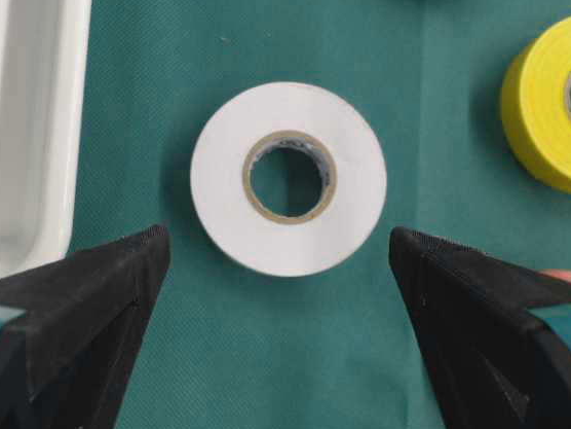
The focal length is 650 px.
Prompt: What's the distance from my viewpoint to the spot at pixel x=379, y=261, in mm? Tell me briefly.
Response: Somewhere near 272 millimetres.

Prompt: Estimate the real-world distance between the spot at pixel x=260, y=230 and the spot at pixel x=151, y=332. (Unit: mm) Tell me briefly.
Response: Straight line: 60 millimetres.

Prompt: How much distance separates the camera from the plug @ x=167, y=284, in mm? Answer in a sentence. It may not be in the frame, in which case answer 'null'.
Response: null

